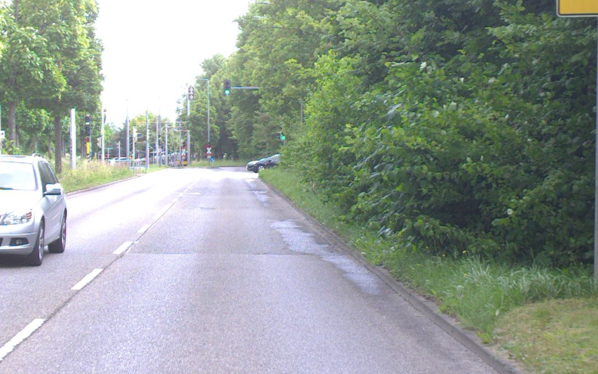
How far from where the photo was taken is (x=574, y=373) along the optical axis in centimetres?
995

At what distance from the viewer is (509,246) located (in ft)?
54.2

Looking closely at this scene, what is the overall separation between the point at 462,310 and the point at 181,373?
386cm

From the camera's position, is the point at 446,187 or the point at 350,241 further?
the point at 350,241

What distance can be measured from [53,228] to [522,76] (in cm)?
672

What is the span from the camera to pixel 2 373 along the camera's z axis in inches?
419

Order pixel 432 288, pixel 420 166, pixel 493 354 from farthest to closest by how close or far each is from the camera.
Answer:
pixel 420 166, pixel 432 288, pixel 493 354

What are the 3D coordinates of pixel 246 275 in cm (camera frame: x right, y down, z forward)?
(-65, 109, 1944)

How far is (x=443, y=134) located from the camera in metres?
16.8

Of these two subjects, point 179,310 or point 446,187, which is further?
point 446,187

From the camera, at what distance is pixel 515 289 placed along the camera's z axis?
13917 mm

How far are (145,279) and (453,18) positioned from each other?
22.8ft

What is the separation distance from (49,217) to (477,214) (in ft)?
19.5

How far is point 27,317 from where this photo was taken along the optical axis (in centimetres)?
1436

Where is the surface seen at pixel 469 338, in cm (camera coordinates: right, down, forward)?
(137, 121, 1271)

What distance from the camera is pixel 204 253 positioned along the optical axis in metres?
23.4

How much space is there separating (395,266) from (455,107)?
2.74 m

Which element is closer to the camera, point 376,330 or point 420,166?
point 376,330

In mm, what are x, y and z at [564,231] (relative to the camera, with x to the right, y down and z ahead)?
(2782, 465, 16511)

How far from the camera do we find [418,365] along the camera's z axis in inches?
449

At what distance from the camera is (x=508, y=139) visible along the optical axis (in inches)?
640

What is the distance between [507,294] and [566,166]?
377cm

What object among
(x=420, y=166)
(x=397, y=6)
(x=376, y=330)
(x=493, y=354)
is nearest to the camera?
(x=493, y=354)
